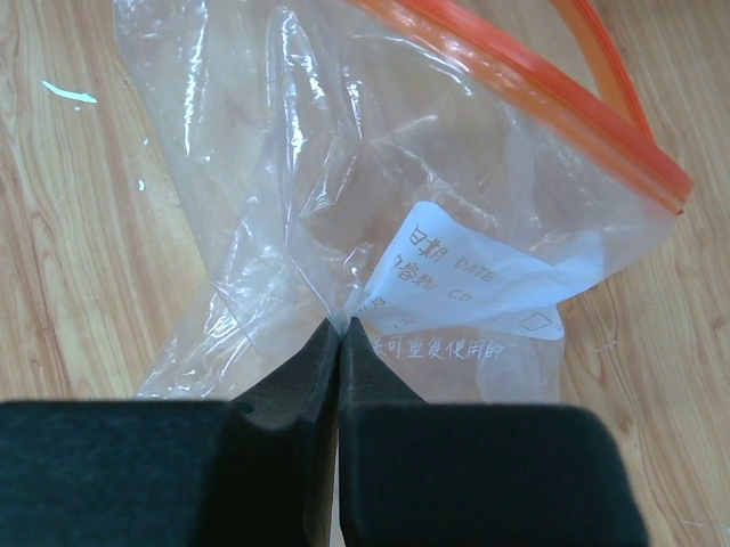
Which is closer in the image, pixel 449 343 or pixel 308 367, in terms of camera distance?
pixel 308 367

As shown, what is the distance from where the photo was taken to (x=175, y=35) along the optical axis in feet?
0.855

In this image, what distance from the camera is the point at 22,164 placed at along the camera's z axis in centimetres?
25.8

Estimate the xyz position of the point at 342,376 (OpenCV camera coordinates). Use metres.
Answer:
(-0.004, 0.023, 0.097)

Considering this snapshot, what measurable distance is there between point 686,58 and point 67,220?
15.36 inches

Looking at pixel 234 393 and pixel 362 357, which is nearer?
pixel 362 357

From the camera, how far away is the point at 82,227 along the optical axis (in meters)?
0.257

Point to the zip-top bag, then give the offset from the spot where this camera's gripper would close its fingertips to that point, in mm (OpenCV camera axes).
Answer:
[456,160], offset (60, -82, 101)

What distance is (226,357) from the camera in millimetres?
244

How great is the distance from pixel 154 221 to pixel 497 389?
21.5cm

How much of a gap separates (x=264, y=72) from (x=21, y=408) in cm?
26.2

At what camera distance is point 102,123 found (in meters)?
0.262

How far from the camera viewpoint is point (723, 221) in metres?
0.269

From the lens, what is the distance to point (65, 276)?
255 mm

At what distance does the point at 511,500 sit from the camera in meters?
0.029

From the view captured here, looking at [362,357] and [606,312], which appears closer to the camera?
[362,357]

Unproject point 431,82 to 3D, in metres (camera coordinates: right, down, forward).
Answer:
(0.040, -0.108, 0.253)

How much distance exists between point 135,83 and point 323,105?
0.116 m
